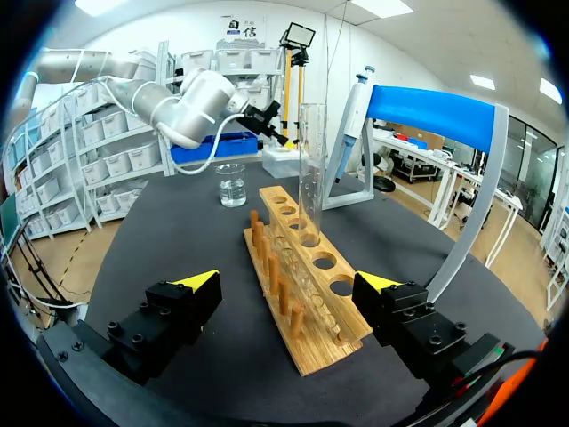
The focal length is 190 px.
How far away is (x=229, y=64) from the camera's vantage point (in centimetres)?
129.9

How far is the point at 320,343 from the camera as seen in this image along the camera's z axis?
146 mm

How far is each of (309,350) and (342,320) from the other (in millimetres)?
71

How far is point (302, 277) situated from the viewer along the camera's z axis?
0.216m

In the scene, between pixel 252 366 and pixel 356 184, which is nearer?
pixel 252 366

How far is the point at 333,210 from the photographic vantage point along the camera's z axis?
1.314 ft

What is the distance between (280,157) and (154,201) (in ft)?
1.267

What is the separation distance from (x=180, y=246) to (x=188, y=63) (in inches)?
68.27

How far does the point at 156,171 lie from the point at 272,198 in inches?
70.84

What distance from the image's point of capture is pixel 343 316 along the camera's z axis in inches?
4.28

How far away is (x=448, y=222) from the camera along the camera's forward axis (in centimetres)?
165.0

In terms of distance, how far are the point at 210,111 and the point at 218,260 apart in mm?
298

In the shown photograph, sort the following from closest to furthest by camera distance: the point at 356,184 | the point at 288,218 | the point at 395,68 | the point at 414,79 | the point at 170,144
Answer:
the point at 288,218, the point at 356,184, the point at 170,144, the point at 395,68, the point at 414,79

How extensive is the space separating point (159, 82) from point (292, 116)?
1.650m

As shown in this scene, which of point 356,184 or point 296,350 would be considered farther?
point 356,184

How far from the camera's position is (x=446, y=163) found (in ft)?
3.790

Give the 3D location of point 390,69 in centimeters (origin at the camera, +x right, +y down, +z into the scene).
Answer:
(187.7, -251.7, 235.4)

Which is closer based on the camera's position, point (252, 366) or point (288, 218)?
point (252, 366)

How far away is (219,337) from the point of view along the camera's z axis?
159 millimetres

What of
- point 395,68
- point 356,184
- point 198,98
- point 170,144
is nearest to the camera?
point 198,98

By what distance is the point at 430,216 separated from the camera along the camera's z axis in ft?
4.769

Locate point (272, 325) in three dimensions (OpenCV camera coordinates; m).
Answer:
(-0.018, 0.131, 0.179)

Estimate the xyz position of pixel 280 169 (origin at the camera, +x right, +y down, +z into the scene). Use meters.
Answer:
(-0.023, -0.111, 0.544)
